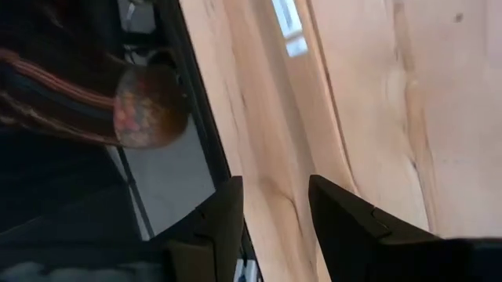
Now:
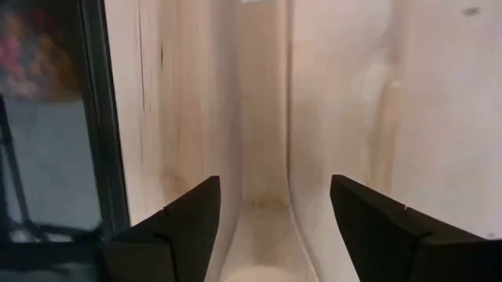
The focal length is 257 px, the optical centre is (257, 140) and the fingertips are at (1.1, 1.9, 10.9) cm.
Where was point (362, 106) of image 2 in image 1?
[392, 103]
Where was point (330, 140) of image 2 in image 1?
[374, 134]
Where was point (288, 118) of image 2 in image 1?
[338, 125]
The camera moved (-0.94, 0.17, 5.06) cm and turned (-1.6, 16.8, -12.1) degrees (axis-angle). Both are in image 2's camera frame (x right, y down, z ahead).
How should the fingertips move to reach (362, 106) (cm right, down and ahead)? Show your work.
In image 1: (392, 103)
Lens distortion: small
Corrected for the turn = (392, 103) rotated by (1.6, -16.8, 12.1) degrees = (312, 119)
Shift in x = 312 - 362 = -50 px
Pixels from centre = 312 - 257 = 55 px
Depth = (focal length · move right - pixels from centre · move ahead) / shift = (257 · (-0.94) - 55 · 5.06) / (-50) = (-241.58 - 278.3) / (-50) = -519.88 / (-50) = 10.4 cm
Right of the camera = (x - centre x) · depth / focal length = (362 - 257) · 10.4 / 257 = 4.2 cm
Down from the camera = (y - centre y) · depth / focal length = (106 - 140) · 10.4 / 257 = -1.4 cm
From the fingertips = (right, down, depth) - fingertips = (4.2, -1.4, 10.4) - (1.1, 1.9, 10.9) = (3.1, -3.3, -0.5) cm
Between the fingers? no
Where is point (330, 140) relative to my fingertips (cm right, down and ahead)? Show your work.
In image 1: (374, 134)
Lens distortion: small
Corrected for the turn = (374, 134) rotated by (1.6, -16.8, 12.1) degrees = (292, 143)
Shift in x = 292 - 330 = -38 px
Pixels from centre = 292 - 257 = 35 px
Depth = (focal length · move right - pixels from centre · move ahead) / shift = (257 · (-0.94) - 35 · 5.06) / (-38) = (-241.58 - 177.1) / (-38) = -418.68 / (-38) = 11.0 cm
Right of the camera = (x - centre x) · depth / focal length = (330 - 257) · 11.0 / 257 = 3.1 cm
Down from the camera = (y - centre y) · depth / focal length = (140 - 140) · 11.0 / 257 = 0.0 cm
From the fingertips = (right, down, depth) - fingertips = (3.1, 0.0, 11.0) - (1.1, 1.9, 10.9) = (2.0, -1.9, 0.1) cm
Between the fingers? maybe
